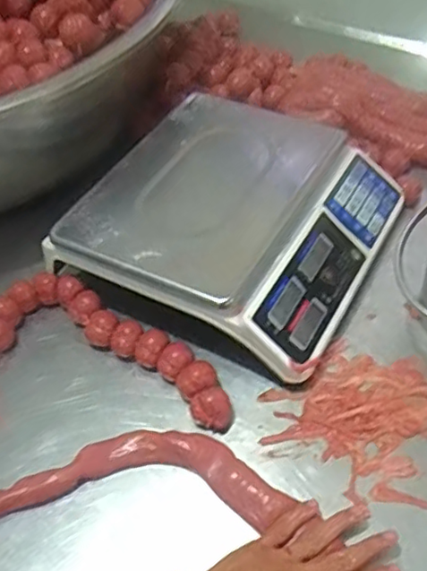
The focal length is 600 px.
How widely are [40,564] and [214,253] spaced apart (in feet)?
1.10

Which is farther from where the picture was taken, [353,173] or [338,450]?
[353,173]

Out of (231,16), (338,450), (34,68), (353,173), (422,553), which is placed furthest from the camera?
(231,16)

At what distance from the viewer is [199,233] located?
649mm

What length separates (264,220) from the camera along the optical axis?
649 millimetres

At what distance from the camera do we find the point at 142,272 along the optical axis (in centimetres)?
62.3

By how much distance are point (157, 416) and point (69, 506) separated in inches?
4.76

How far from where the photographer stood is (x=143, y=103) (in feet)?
2.86

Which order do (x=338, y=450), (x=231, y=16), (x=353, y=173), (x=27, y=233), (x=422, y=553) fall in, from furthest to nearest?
(x=231, y=16)
(x=27, y=233)
(x=353, y=173)
(x=338, y=450)
(x=422, y=553)

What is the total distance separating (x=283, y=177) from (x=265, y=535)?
39.4cm

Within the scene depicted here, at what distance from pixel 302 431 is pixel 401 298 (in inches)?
8.47

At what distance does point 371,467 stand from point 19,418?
14.06 inches

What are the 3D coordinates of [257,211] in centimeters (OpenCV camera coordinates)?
(4.8, -8.1, 66.0)

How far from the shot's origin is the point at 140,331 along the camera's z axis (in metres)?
0.65

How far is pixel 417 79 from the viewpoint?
3.820ft

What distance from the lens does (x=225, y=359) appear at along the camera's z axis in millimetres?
651

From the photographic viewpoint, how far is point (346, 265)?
68.1 cm

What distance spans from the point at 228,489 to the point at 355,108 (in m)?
0.57

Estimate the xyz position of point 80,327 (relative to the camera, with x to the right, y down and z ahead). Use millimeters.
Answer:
(-149, 48, 674)

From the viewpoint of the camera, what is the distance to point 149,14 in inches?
28.70

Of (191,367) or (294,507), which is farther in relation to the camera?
(191,367)

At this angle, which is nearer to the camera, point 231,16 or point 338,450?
point 338,450

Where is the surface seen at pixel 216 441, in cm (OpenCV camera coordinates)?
(0.3, 15.0, 57.0)
